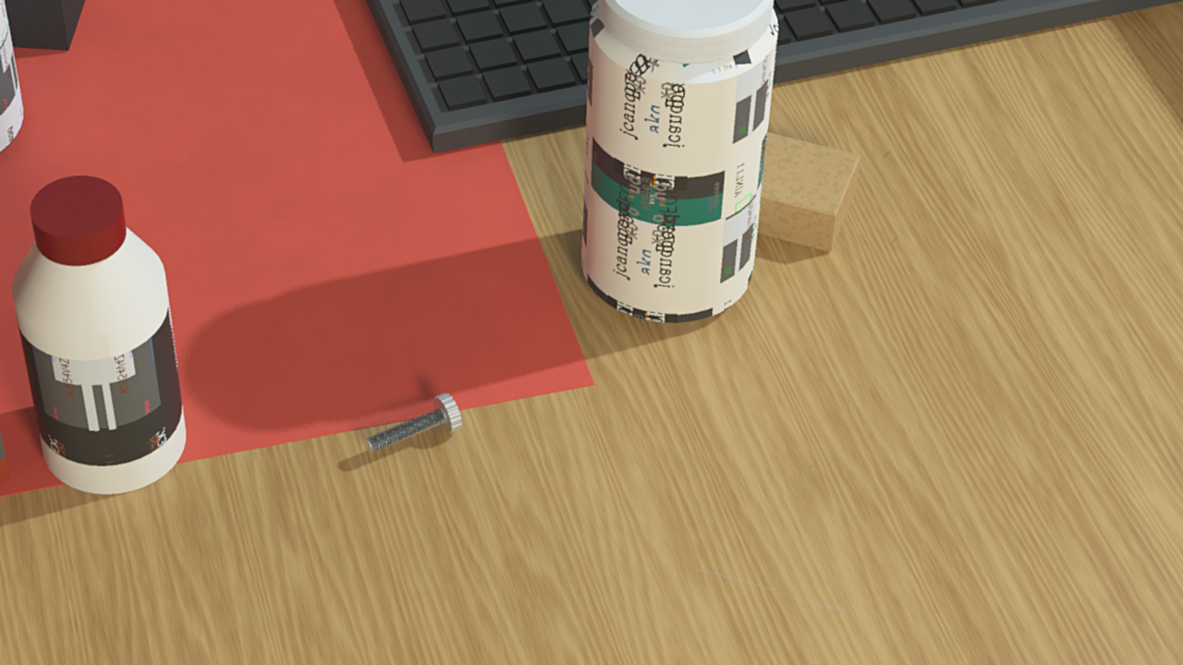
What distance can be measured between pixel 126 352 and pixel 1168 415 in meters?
0.38

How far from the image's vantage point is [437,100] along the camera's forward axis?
1.02m

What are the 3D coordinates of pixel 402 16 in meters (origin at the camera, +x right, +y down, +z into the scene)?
(-0.079, -0.133, 1.057)

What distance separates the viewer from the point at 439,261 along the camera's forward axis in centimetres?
97.5

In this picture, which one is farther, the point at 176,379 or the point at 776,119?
the point at 776,119

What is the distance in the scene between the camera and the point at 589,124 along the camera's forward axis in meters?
0.91

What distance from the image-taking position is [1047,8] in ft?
3.53

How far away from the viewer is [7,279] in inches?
37.85

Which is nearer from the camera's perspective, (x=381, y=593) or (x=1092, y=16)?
(x=381, y=593)

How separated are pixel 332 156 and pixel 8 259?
13.6 cm

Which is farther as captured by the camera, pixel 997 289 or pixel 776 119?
pixel 776 119

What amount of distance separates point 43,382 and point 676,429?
22.7cm

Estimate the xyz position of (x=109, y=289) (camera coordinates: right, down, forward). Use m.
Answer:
(-0.159, -0.014, 0.829)

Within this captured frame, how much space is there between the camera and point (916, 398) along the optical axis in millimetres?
932

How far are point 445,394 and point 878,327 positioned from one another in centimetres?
17.1

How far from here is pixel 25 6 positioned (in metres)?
1.04

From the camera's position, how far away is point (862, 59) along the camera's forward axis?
105.9 cm

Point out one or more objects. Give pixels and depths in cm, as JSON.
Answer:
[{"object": "bolt", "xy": [419, 424], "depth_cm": 90.3}]
